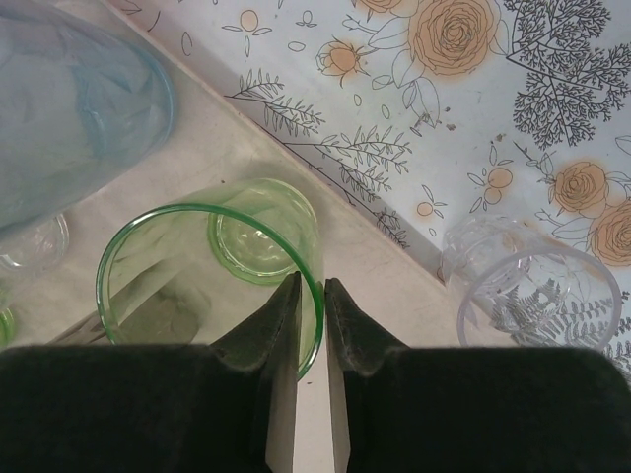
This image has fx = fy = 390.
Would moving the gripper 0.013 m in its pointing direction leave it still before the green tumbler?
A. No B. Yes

B

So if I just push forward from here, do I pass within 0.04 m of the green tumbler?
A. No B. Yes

A

